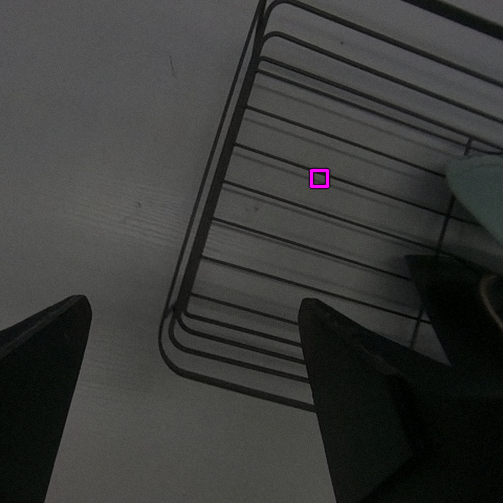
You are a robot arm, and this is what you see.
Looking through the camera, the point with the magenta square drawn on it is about 34.5 centimetres away.
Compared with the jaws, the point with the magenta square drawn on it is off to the right.
